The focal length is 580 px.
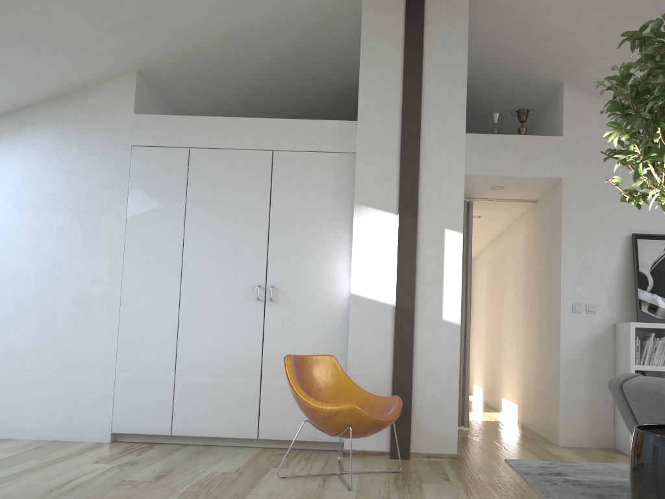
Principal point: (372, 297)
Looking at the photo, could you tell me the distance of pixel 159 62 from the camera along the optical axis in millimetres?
4472

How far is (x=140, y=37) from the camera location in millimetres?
4113

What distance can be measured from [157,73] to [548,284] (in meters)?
3.81

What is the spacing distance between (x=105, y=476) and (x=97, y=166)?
2402 millimetres

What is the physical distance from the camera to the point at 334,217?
4.36 meters

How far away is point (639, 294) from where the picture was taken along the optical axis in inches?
190

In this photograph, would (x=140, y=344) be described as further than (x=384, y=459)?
Yes

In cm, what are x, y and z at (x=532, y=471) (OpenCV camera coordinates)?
(106, 115, 380)

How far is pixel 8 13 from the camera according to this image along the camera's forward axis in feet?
11.4

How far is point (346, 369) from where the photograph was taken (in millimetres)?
4272

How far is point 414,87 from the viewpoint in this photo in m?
4.26

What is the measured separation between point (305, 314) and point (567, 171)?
8.57 feet

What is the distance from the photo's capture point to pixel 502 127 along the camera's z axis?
21.1 ft

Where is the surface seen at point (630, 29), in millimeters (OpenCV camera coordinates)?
(1831, -1896, 4082)

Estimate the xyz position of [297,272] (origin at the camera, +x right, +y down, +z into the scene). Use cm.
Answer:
(-56, -19, 433)

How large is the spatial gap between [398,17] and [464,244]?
2267 mm

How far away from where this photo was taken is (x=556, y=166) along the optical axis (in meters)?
5.03

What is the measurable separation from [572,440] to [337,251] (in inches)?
99.9

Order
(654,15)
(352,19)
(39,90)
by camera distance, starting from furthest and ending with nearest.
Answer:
(352,19)
(39,90)
(654,15)

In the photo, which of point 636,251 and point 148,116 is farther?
point 636,251

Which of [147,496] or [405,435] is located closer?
[147,496]

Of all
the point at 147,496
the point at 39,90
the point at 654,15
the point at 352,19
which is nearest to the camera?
the point at 147,496

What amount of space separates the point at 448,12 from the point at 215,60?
74.8 inches
